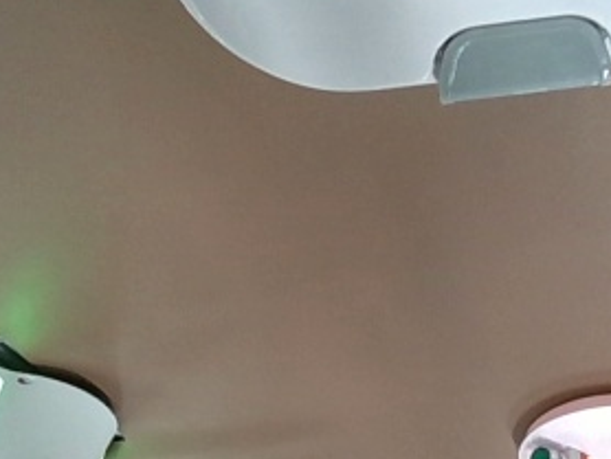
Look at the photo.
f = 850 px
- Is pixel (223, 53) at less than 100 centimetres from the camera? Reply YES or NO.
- YES.
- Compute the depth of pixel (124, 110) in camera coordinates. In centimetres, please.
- Roughly 56.1 centimetres.
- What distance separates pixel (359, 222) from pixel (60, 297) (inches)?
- Roughly 10.1 inches.
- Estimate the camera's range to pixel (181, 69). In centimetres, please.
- Roughly 53.1 centimetres.
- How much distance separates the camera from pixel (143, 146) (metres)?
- Roughly 0.582 metres.
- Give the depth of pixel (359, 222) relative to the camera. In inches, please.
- Roughly 24.1 inches.
